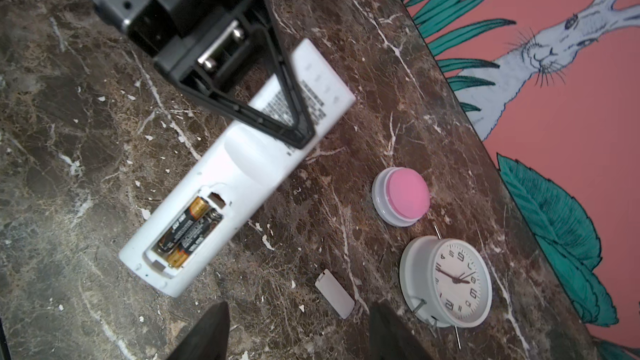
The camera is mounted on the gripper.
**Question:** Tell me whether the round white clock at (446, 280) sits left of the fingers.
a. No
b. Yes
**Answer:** a

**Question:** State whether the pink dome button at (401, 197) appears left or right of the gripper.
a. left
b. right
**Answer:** b

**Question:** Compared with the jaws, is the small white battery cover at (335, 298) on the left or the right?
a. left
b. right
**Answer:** b

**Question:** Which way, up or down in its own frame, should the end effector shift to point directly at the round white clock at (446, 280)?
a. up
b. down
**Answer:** b

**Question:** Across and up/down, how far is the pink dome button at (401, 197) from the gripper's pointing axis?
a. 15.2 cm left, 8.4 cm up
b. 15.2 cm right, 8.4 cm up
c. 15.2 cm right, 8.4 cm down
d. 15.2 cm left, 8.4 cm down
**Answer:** c

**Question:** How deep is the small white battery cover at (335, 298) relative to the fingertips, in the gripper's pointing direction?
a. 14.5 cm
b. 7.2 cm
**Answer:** a

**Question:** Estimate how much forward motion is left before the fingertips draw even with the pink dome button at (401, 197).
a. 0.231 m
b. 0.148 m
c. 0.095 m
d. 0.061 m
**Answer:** a

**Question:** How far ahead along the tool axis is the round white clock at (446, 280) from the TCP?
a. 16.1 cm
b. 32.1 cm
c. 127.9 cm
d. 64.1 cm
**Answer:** a

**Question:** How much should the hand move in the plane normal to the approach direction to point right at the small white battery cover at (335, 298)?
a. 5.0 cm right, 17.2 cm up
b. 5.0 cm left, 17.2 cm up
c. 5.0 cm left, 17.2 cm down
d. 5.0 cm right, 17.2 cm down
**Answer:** d

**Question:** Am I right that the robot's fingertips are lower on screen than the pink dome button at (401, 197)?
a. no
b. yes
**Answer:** b

